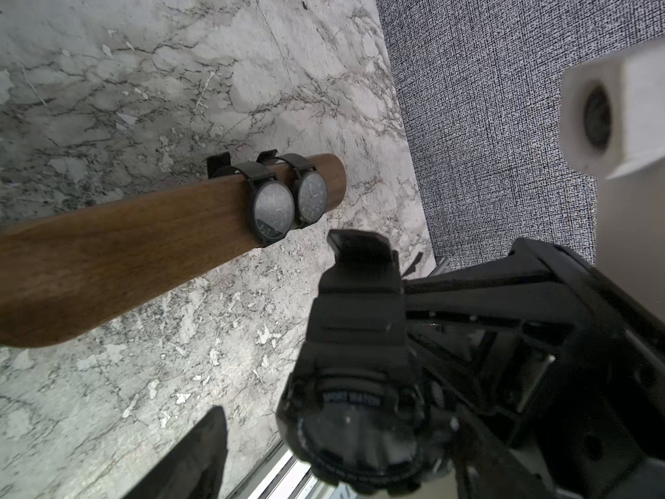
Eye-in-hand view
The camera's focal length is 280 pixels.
The lateral and vertical move bringing the gripper in line with the stand @ column 117, row 254 is 10.1 cm to the left and 3.0 cm up.
Centering the tool tip on the black sport watch @ column 358, row 421 calls for a sideways translation of 0.6 cm to the right.
Looking down the gripper's axis, the fingertips are behind the stand @ column 117, row 254 by 5.6 cm.
